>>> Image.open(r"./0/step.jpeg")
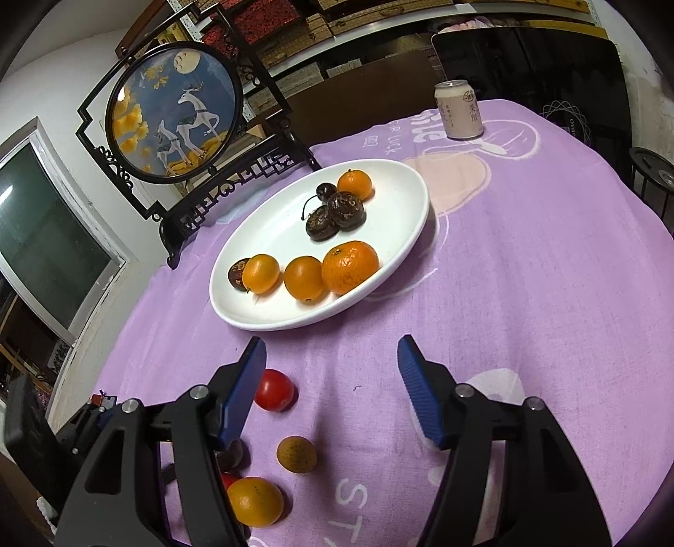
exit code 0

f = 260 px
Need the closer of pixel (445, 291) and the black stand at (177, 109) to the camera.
pixel (445, 291)
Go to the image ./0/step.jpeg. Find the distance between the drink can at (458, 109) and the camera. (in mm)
287 millimetres
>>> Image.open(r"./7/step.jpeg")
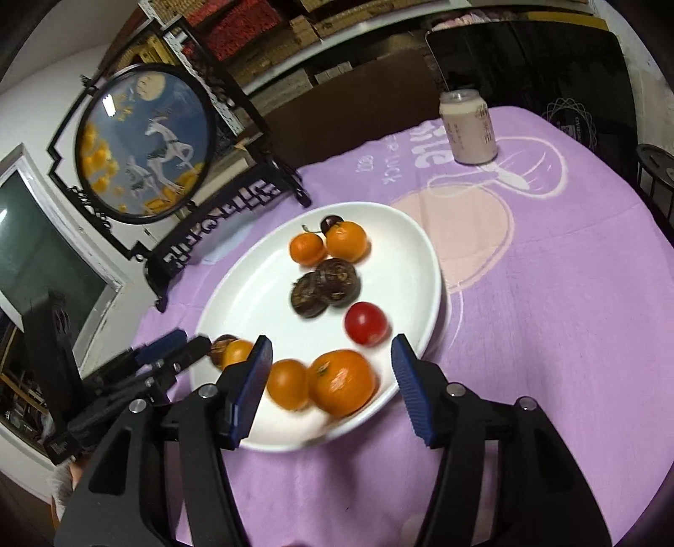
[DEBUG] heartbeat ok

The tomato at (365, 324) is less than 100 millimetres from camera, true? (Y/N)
N
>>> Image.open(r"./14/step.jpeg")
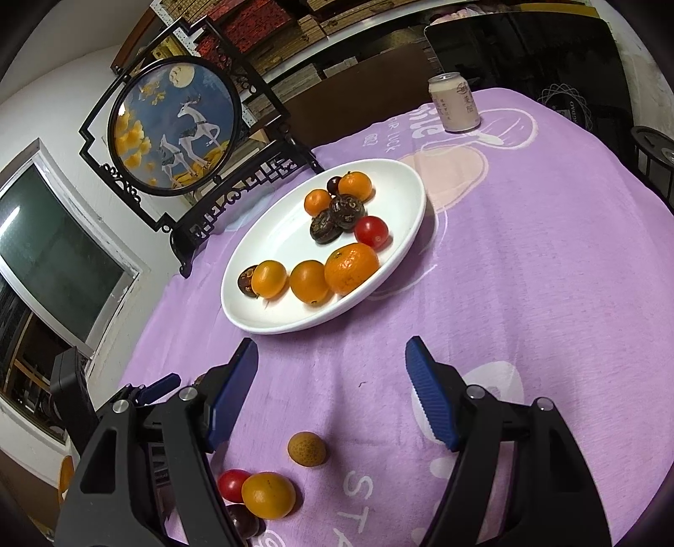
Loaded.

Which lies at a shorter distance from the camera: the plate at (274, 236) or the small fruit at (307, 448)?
the small fruit
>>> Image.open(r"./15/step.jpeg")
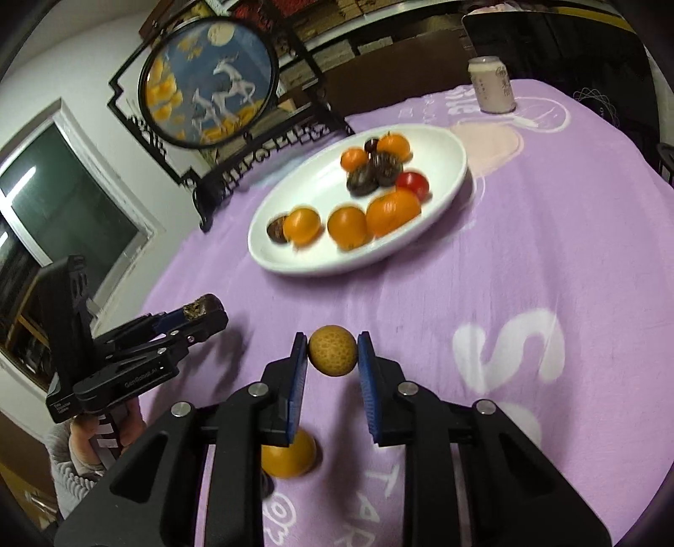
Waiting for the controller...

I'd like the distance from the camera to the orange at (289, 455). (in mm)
113 millimetres
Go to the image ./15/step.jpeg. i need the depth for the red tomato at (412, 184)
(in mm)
210 millimetres
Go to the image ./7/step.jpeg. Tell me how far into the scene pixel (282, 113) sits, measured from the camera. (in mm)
939 millimetres
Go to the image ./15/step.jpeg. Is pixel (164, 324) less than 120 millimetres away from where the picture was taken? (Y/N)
N
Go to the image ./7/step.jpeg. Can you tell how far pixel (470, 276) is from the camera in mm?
185 millimetres
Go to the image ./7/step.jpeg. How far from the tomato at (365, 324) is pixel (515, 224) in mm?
163 millimetres
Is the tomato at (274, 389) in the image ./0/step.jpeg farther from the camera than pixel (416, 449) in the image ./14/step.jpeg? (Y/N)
Y
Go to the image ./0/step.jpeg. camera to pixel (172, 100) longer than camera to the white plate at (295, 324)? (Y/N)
Y
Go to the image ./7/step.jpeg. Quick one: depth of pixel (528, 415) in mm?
57 millimetres
